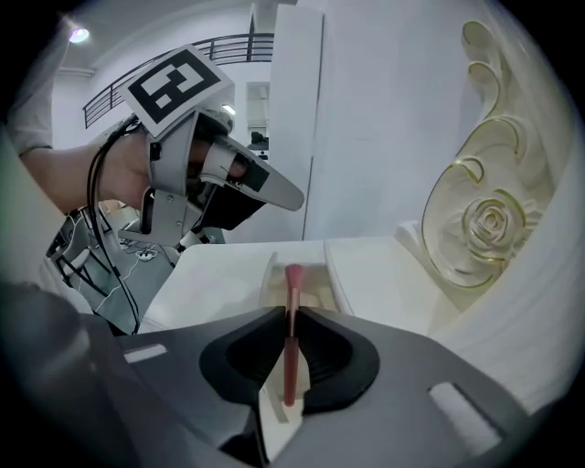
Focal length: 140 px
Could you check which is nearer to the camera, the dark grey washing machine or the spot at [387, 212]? Dark grey washing machine not found.
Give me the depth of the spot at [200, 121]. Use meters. 0.064 m.
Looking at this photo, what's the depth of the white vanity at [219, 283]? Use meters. 0.221 m.
